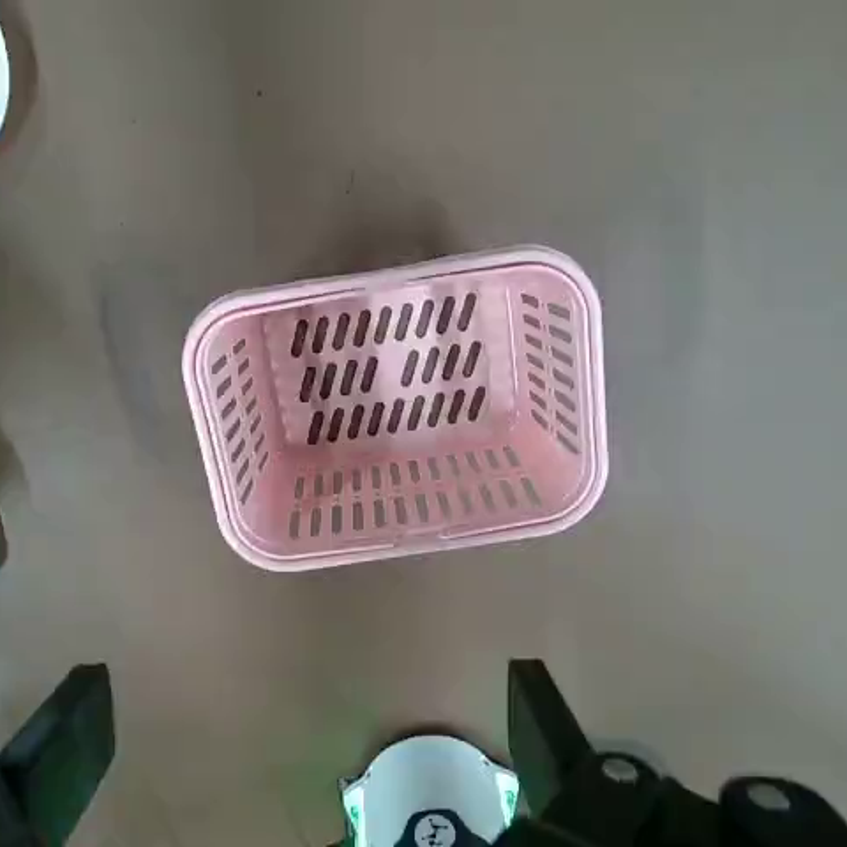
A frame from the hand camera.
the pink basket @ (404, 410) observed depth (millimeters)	613
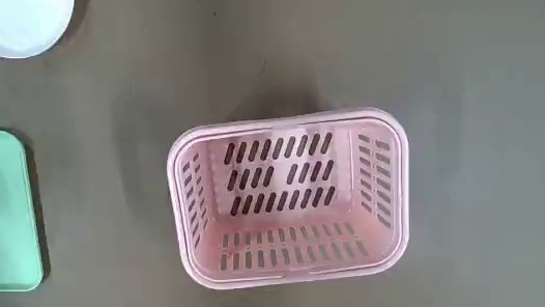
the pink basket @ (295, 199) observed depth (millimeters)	621
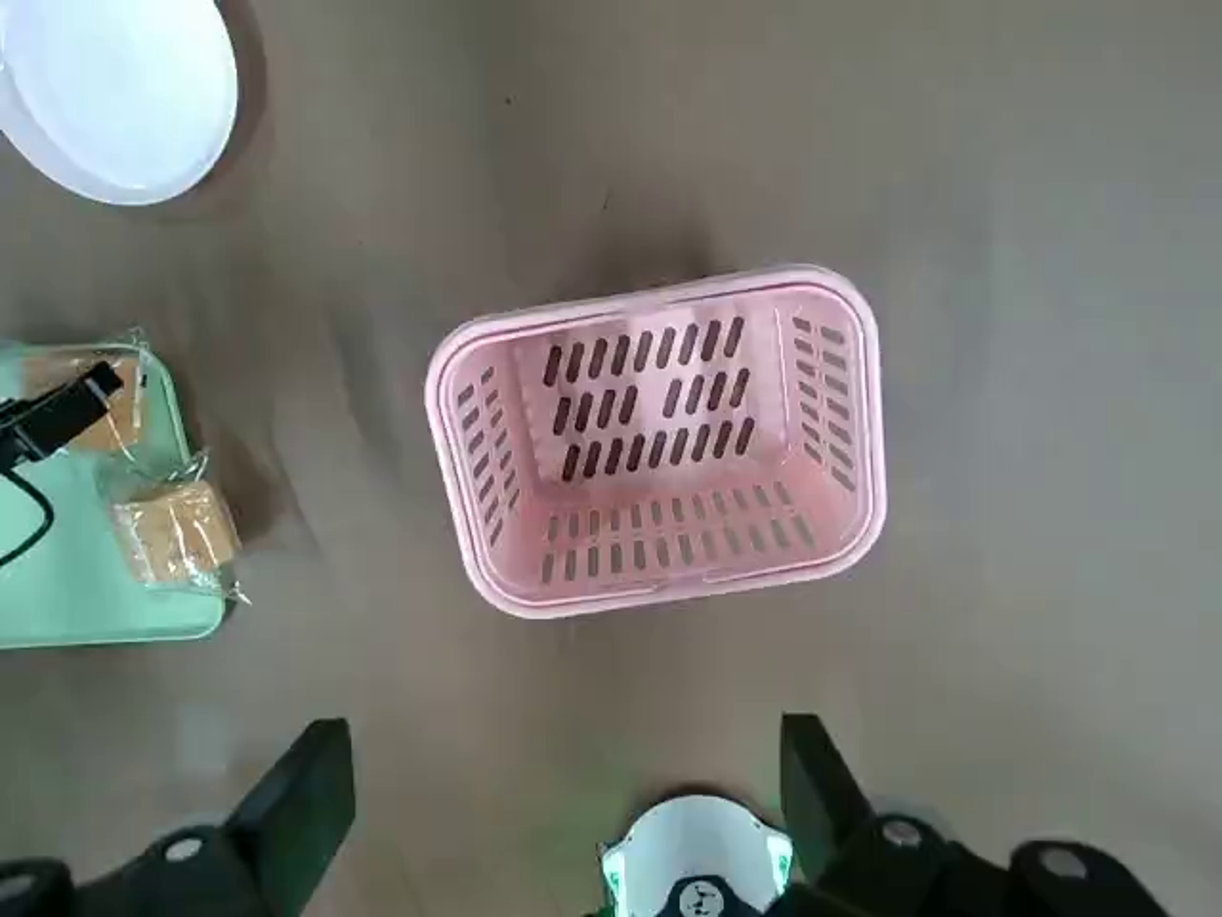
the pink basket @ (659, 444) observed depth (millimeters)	613
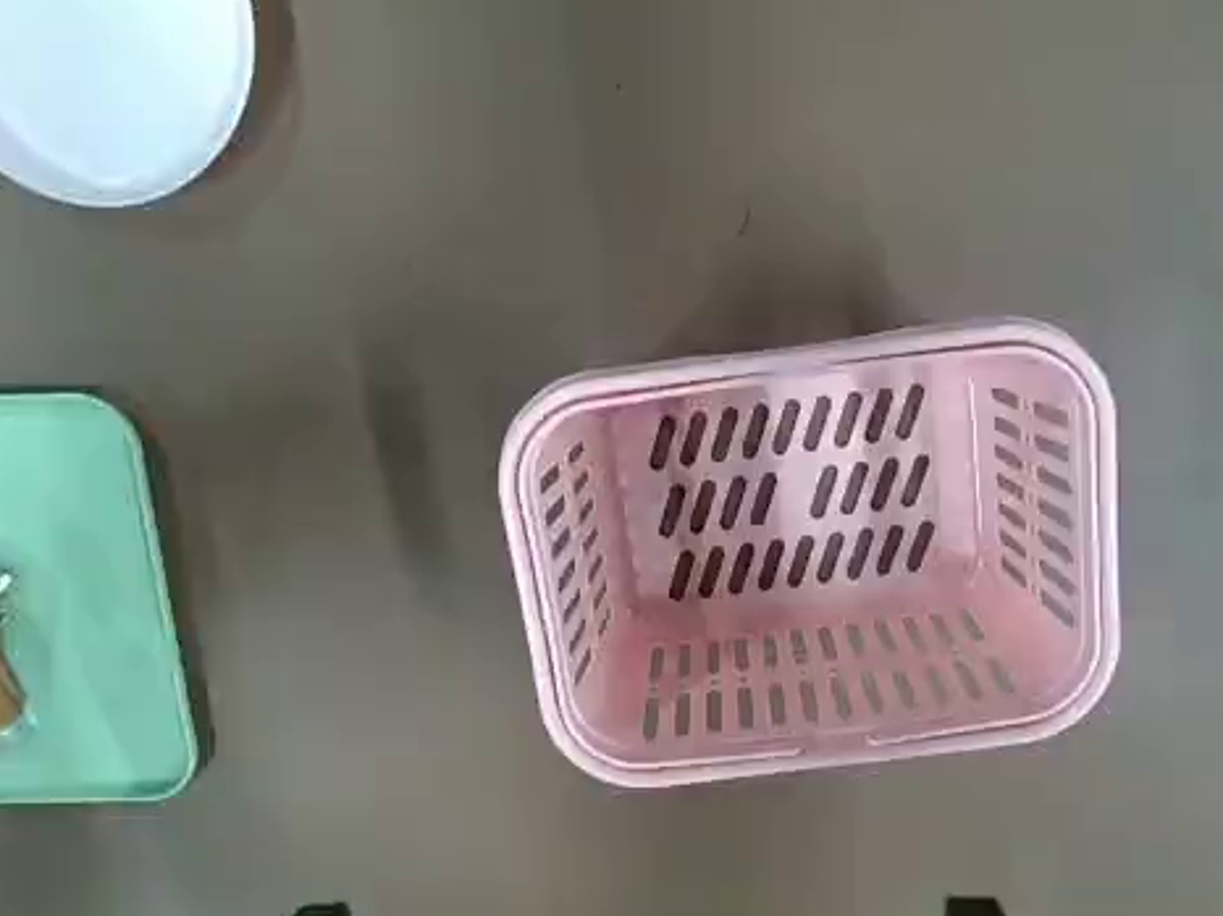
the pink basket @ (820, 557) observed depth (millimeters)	619
